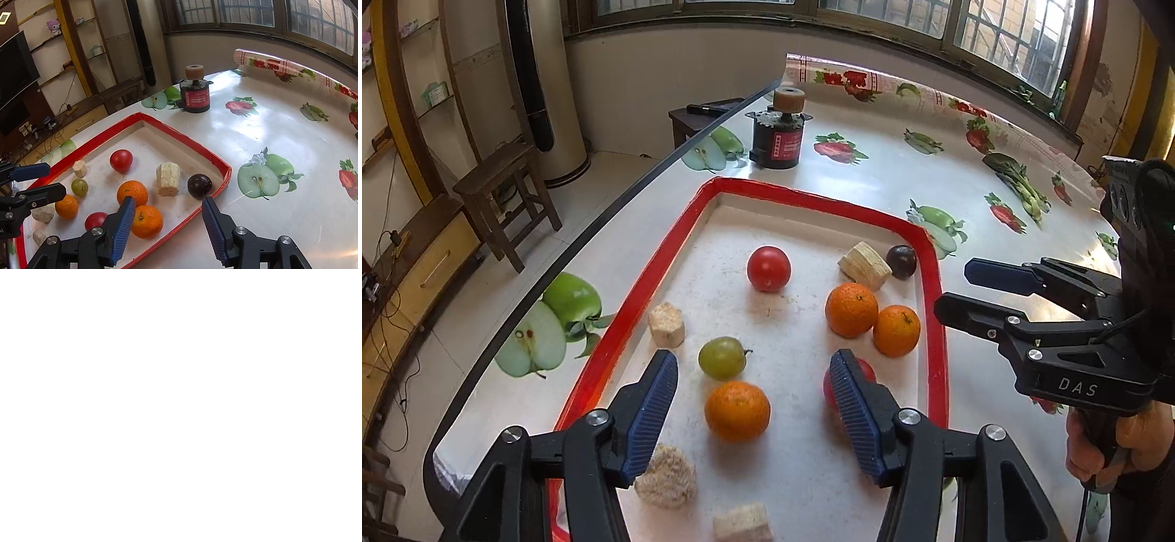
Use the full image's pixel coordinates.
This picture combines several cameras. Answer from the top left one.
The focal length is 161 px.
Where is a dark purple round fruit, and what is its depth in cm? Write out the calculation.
Pixel: (199, 186)
Edges: (190, 195), (207, 176)
Span in the image = sqrt((207 - 190)^2 + (195 - 176)^2) = 25 px
Actual span: about 2.8 cm
Depth = focal length * actual span / span in the image = 161 * 2.8 / 25 = 18.0 cm
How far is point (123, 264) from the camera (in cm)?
14.0
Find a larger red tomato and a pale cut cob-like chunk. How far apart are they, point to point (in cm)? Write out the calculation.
Larger red tomato: pixel (121, 160), depth: about 21.6 cm
Pale cut cob-like chunk: pixel (168, 178), depth: about 17.8 cm
Offset across the image: about 6.8 cm
Depth offset = 21.6 - 17.8 = 3.8 cm
Total distance = sqrt(offset across the image^2 + depth offset^2) = sqrt(6.8^2 + 3.8^2) = 7.8 cm
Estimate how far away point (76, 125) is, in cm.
150.8
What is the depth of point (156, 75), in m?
1.73
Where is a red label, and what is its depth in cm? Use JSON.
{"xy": [195, 96], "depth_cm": 28.3}
